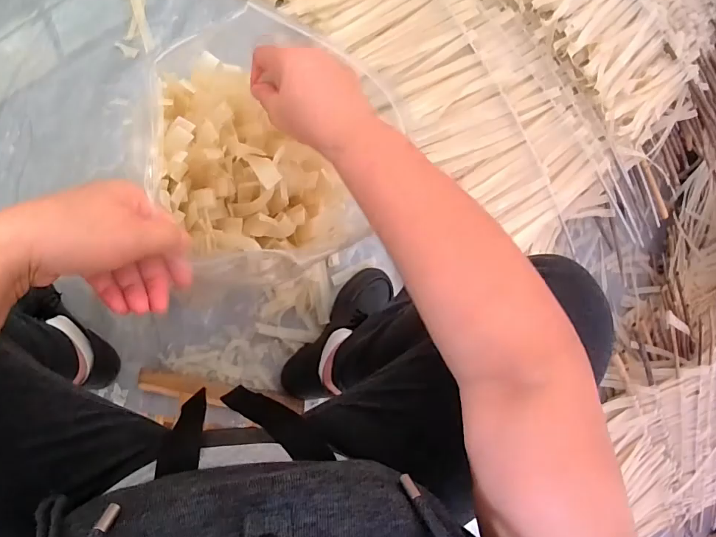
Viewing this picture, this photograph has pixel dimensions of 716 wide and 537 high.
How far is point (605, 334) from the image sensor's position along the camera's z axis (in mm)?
374

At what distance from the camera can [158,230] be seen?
0.25 metres

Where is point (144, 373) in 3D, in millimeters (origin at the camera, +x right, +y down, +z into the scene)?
(-314, 160, 612)

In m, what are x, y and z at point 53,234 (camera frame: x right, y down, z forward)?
(-0.153, -0.018, 0.191)

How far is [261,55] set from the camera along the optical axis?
34.9 cm

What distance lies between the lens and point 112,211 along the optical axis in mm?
218

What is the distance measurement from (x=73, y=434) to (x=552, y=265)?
0.45m

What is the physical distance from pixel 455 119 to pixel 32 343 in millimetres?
741

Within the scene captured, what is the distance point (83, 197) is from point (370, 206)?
0.603ft

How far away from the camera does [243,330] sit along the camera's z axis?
0.69 meters

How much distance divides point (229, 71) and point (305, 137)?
113mm

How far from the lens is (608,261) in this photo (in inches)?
45.59

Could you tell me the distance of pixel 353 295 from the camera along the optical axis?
749 millimetres

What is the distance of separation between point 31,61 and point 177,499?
0.72m

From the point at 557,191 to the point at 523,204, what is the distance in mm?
81

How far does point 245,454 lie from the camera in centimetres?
33.1

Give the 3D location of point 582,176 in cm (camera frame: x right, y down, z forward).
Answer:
(46.3, -17.6, 81.9)

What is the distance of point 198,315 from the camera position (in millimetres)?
669
